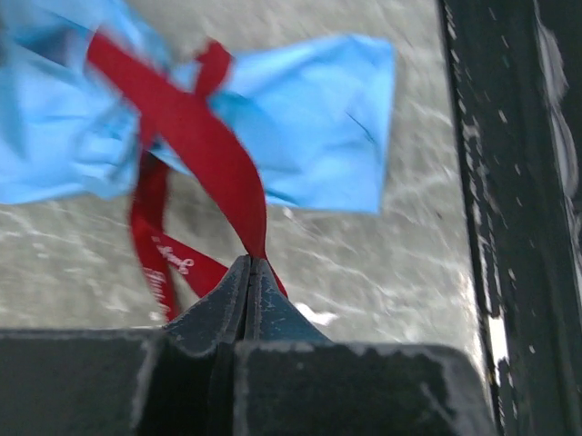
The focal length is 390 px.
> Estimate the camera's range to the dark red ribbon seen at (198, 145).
173mm
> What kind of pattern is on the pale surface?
It has small, scattered white shapes that look like flowers.
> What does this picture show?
A dark gripper holds a red ribbon over a light blue cloth-like item on a pale surface with a small flower-like pattern.
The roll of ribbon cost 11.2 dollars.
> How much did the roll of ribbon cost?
The roll of ribbon cost 11.2 dollars.
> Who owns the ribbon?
The photo can't tell.
